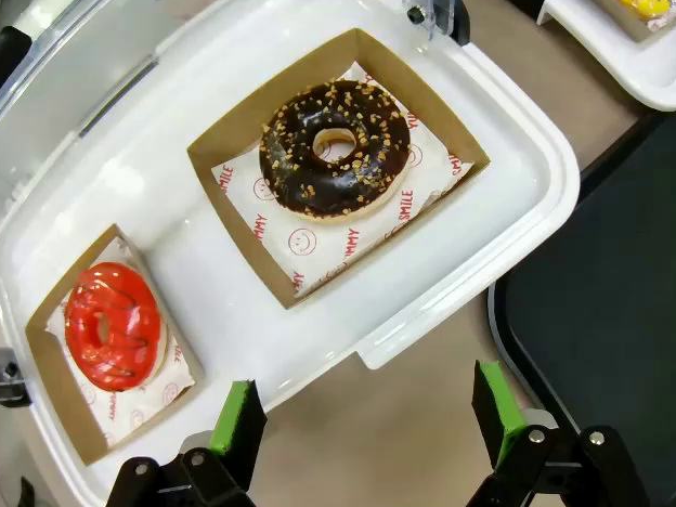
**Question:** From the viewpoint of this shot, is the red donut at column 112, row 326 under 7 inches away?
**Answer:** no

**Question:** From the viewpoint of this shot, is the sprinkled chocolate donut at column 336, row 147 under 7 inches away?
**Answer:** no

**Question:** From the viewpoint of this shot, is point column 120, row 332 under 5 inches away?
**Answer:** no

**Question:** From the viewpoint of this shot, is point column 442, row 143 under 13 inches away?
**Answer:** yes

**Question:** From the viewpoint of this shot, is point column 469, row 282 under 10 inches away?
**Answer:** yes

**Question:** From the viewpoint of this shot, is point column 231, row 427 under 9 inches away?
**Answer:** yes

